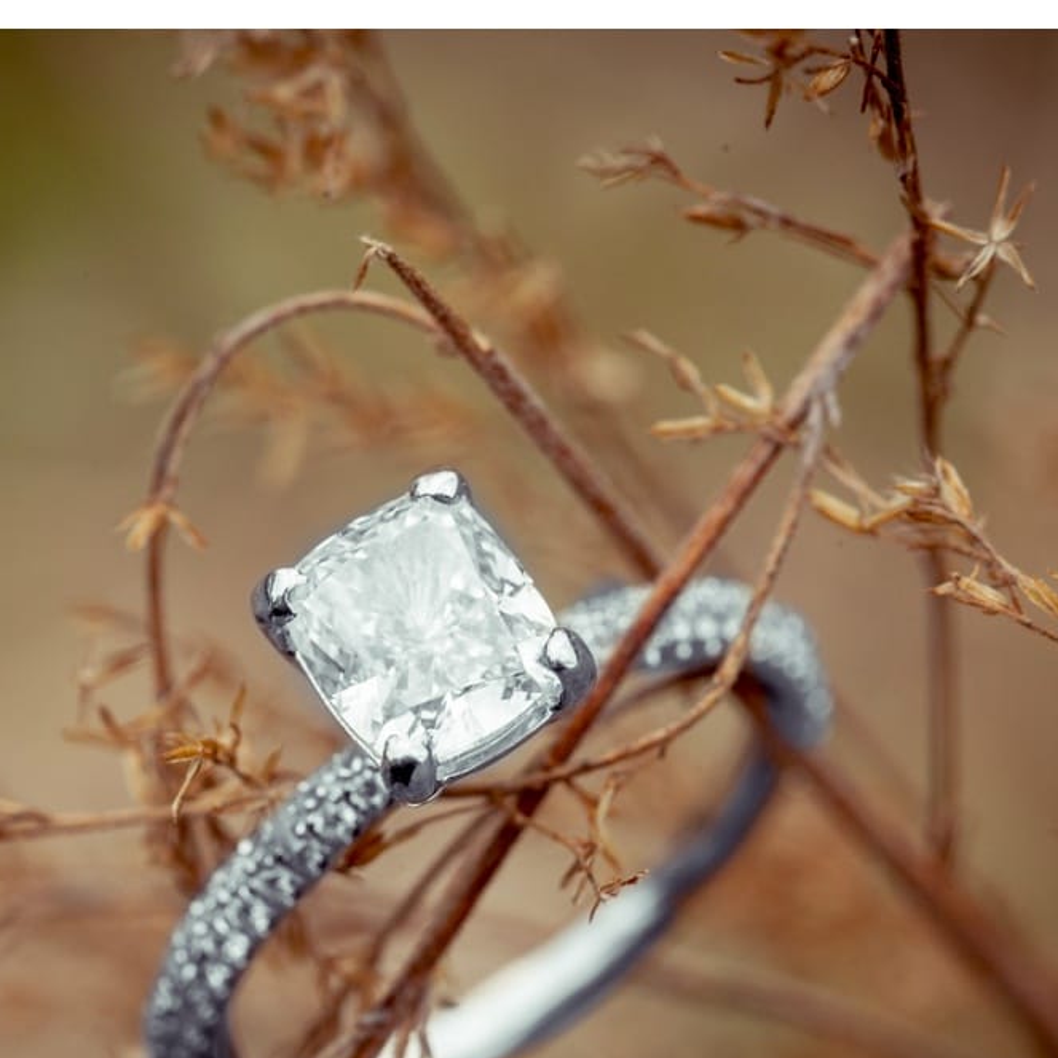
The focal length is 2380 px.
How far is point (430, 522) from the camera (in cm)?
5.7
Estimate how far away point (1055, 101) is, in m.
0.113
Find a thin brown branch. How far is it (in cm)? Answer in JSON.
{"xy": [1015, 993], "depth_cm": 7.6}
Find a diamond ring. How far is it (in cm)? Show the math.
Pixel: (438, 723)
Edges: (150, 1055), (714, 580)
Size in the image = sqrt((714 - 150)^2 + (1055 - 580)^2) = 737 px
Physical size: about 1.8 cm
Depth = focal length * physical size / size in the image = 2380 * 1.8 / 737 = 5.8 cm
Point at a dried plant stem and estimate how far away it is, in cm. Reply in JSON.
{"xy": [581, 715], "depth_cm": 5.8}
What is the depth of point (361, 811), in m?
0.058
